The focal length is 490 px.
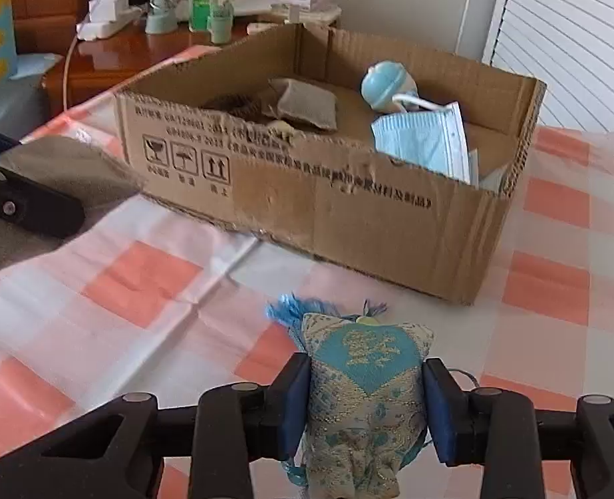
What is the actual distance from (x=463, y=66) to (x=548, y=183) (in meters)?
0.135

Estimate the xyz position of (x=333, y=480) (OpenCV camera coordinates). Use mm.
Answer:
(6, 59, 118)

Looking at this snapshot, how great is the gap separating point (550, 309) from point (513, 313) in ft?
0.085

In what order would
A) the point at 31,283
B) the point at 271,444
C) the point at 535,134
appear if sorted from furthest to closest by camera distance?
the point at 535,134, the point at 31,283, the point at 271,444

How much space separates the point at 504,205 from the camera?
219 millimetres

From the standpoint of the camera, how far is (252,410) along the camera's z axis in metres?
0.097

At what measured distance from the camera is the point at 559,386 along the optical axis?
0.224 meters

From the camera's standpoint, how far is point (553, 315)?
26.5 cm

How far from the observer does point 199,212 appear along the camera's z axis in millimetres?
320

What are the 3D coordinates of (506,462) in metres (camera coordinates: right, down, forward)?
(0.029, 0.032, 0.065)

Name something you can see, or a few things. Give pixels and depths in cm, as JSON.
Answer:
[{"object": "turquoise-and-cream brocade sachet", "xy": [362, 399], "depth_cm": 11.9}]

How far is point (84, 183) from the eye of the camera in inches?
7.48

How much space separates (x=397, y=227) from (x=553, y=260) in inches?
5.12

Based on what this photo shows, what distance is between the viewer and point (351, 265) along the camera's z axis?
0.932ft

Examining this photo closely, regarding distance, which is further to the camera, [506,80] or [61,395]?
[506,80]

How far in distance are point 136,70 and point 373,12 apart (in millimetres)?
564

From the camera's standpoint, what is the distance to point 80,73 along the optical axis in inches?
27.04

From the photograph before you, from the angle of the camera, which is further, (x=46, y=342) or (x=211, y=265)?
(x=211, y=265)
